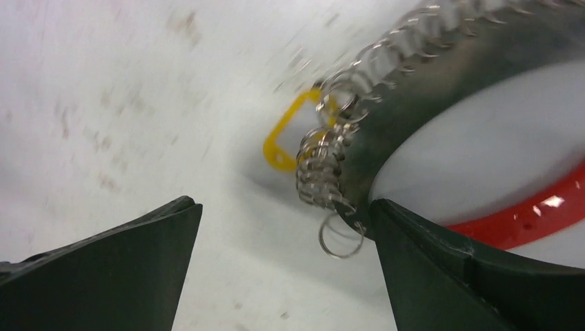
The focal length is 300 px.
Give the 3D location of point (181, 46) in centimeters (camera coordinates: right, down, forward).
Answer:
(-5.7, -6.2, 15.6)

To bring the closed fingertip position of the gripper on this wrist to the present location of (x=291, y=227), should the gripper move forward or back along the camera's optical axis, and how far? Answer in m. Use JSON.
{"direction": "forward", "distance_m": 0.025}

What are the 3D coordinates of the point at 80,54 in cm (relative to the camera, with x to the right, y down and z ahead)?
(-12.9, -6.8, 18.2)

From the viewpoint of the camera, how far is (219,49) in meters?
0.149

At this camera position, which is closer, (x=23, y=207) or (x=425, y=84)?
(x=425, y=84)

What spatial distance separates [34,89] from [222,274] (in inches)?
7.31

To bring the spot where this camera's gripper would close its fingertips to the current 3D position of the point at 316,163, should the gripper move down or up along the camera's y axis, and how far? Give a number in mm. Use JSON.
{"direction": "up", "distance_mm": 19}

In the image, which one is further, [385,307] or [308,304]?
[308,304]

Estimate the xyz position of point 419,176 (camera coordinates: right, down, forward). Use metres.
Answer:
(0.059, 0.005, 0.137)

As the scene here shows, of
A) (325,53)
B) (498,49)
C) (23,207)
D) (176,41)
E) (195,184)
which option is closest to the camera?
(498,49)

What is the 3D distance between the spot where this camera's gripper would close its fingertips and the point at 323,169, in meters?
0.025

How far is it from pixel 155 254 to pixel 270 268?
10.6 cm

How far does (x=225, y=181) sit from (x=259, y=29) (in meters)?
0.086

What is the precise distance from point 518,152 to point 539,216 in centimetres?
2.9

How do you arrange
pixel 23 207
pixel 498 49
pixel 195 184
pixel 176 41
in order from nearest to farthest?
pixel 498 49 → pixel 176 41 → pixel 195 184 → pixel 23 207

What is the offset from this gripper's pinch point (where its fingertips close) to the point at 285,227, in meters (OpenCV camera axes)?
(0.000, 0.018, 0.027)

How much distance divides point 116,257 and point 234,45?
4.28 inches

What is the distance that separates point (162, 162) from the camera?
191 mm

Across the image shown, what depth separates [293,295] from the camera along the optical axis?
0.194m

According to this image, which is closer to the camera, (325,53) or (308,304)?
(325,53)

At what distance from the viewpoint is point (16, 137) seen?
0.779ft

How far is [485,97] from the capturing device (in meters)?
0.116

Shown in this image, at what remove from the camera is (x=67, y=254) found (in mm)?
73

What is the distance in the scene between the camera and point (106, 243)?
0.275 feet

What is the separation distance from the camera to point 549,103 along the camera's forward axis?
111 mm

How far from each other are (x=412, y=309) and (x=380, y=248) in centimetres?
3.5

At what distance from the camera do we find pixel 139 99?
17.9cm
